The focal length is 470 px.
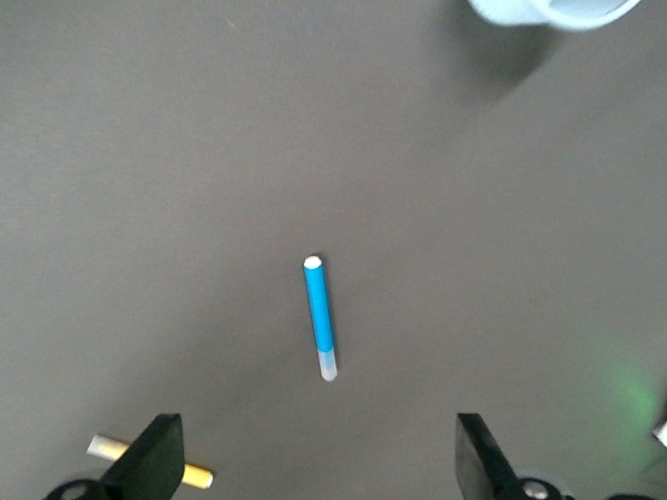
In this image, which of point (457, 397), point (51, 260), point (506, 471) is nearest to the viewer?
point (506, 471)

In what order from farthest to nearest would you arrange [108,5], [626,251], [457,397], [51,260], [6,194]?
1. [457,397]
2. [626,251]
3. [51,260]
4. [6,194]
5. [108,5]

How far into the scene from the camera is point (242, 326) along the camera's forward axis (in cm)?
43.4

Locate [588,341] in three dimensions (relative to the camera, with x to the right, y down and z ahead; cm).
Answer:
(27.4, 9.9, 49.0)

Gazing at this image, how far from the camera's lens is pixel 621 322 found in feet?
1.587

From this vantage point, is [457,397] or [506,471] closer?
[506,471]

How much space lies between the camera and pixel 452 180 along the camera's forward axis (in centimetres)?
39.7

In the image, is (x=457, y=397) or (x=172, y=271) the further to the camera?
(x=457, y=397)

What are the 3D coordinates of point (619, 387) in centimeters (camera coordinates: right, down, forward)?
(33.2, 16.0, 52.4)

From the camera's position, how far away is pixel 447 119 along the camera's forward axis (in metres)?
0.375

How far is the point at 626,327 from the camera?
19.20 inches

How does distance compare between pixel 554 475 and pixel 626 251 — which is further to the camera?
pixel 554 475

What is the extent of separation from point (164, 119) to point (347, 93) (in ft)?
0.458

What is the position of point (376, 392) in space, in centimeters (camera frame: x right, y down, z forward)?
(4.6, 15.1, 48.5)

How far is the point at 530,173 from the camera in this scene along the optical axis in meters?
0.402

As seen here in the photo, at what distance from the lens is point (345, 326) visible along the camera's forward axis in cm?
44.6

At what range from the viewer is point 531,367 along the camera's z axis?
495 mm

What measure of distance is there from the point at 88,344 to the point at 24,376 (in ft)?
0.235

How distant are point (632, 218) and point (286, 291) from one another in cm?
33.2

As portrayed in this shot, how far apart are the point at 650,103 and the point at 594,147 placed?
55 millimetres

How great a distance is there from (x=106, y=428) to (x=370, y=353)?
0.279 meters

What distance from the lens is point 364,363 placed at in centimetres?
46.8

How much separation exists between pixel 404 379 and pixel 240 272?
0.207 meters
